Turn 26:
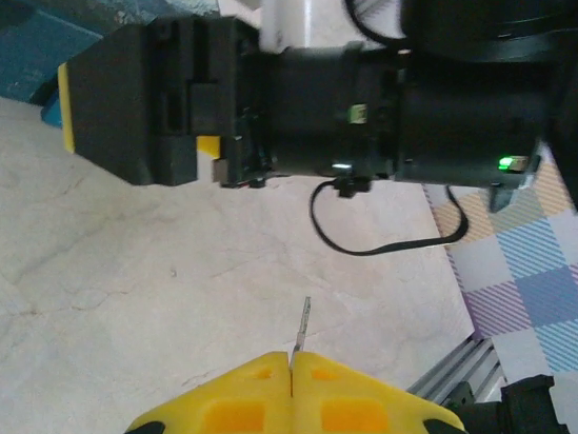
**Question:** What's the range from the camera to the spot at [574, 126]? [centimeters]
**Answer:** approx. 14.1 cm

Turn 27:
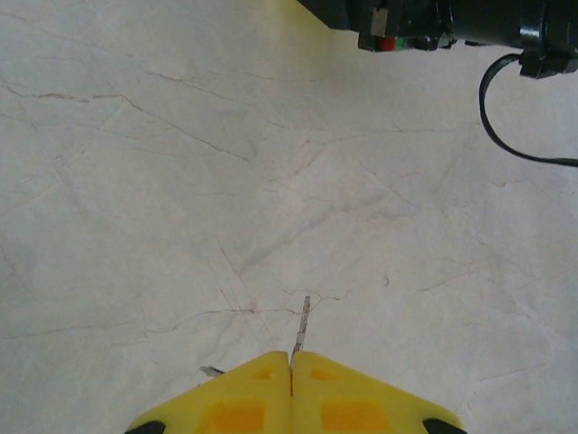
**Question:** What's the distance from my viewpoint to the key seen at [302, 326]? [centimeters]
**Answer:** approx. 19.3 cm

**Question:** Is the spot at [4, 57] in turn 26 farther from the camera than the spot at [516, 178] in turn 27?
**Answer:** no

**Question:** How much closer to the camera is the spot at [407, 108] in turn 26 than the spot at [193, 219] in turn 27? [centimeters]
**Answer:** 2.5 cm

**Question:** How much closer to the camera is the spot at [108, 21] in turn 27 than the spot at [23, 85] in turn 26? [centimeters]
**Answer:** 6.5 cm

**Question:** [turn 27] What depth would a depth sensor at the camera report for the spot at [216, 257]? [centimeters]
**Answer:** approx. 17.5 cm

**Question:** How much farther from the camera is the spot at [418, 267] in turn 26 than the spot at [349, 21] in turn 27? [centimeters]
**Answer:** 43.7 cm

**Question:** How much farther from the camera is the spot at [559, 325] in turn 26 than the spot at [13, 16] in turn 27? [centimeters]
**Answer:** 56.0 cm

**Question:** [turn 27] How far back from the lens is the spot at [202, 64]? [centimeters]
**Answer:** approx. 18.1 cm

